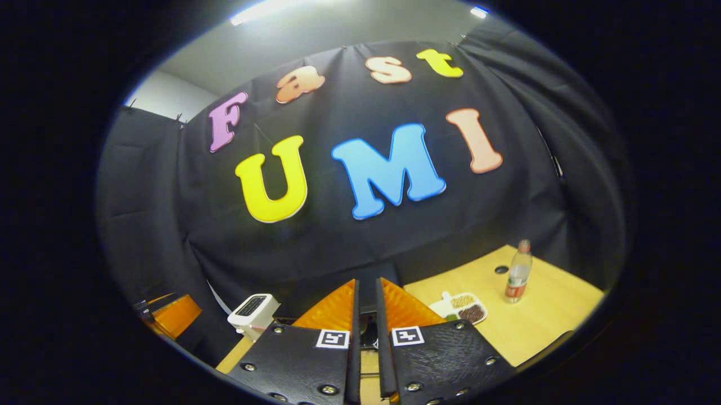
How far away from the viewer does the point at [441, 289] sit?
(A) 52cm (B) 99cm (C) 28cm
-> (A) 52cm
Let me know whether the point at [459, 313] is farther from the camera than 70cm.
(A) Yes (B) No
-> (B) No
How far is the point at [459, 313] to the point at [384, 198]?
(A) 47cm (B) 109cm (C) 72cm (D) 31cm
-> (A) 47cm
